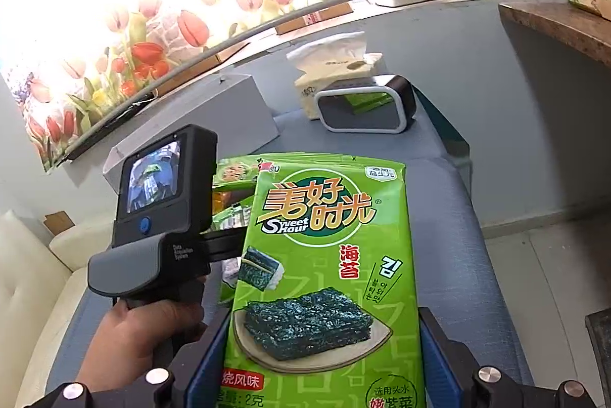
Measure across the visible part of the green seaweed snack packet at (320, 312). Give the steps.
Physical size ≈ 6.7 cm
Endpoints: (233, 308), (417, 317)
Size in the image = √((417 - 233)² + (317 - 308)²) = 184 px
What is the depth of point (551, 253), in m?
0.796
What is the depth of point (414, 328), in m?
0.104
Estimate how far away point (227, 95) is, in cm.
44.0
